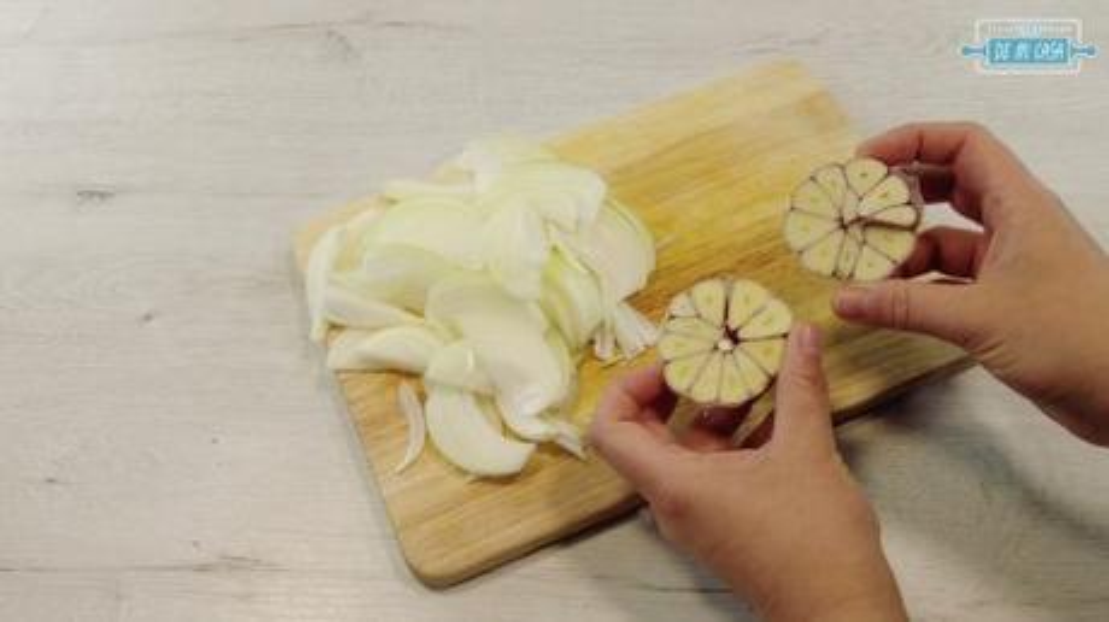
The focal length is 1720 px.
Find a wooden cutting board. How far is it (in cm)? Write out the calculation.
Location: (697, 232)
Edges: (403, 550), (842, 112)
Size in the image = √((842 − 403)² + (550 − 112)²) = 620 px
True size ≈ 26.7 cm
Depth = focal length × true size ÷ size in the image = 1720 × 26.7 ÷ 620 = 74.1 cm
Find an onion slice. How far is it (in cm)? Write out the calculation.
Location: (384, 350)
Edges: (329, 353), (442, 345)
Size in the image = √((442 − 329)² + (353 − 345)²) = 113 px
True size ≈ 4.7 cm
Depth = focal length × true size ÷ size in the image = 1720 × 4.7 ÷ 113 = 71.5 cm
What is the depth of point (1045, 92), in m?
0.804
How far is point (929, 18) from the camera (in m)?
0.835
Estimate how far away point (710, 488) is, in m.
0.606
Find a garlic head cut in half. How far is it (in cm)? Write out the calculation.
Location: (854, 220)
Edges: (787, 235), (919, 206)
Size in the image = √((919 − 787)² + (235 − 206)²) = 135 px
True size ≈ 5.3 cm
Depth = focal length × true size ÷ size in the image = 1720 × 5.3 ÷ 135 = 67.5 cm
